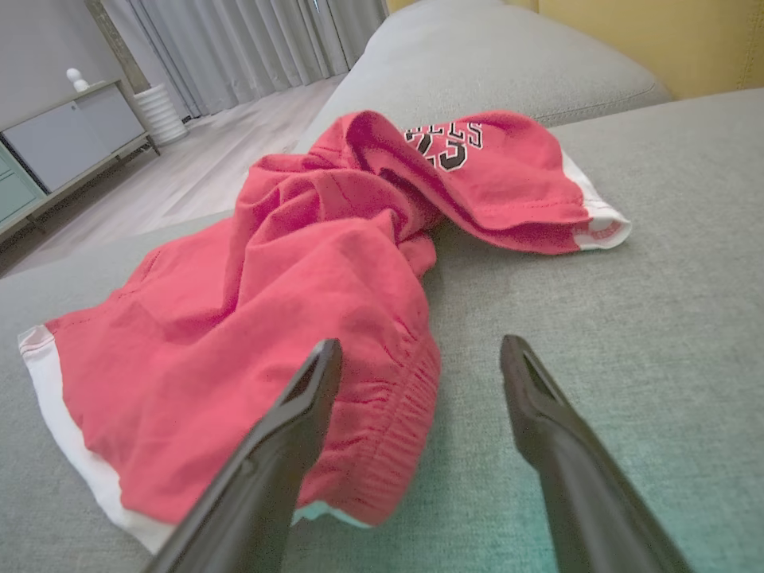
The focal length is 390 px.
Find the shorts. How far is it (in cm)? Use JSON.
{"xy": [263, 318], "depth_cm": 12.8}
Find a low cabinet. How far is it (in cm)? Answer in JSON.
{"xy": [1, 175], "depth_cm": 166.7}
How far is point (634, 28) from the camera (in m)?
0.586
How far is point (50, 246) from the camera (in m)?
1.772
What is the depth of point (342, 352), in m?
0.116
